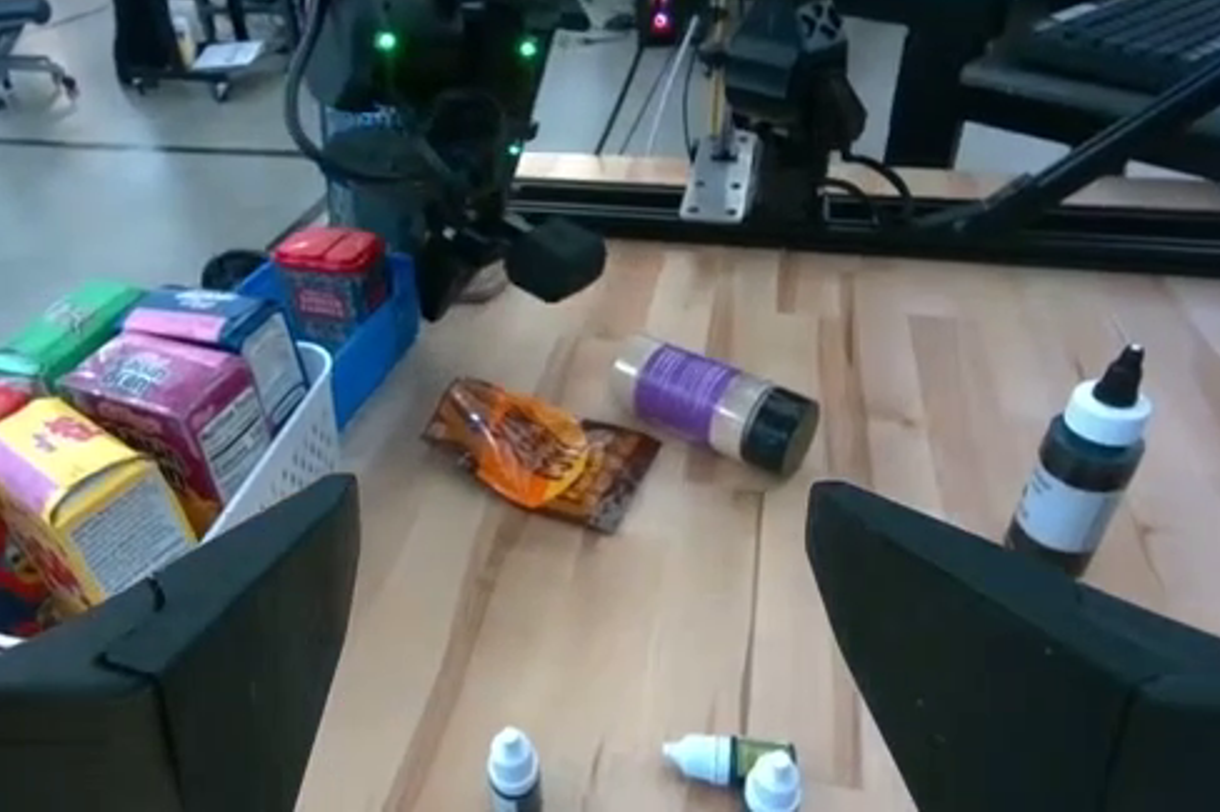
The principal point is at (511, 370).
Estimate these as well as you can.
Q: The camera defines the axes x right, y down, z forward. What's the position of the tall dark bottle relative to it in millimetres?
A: 237, 33, 328
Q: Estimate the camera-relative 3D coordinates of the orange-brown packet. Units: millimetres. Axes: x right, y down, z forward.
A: 26, 52, 450
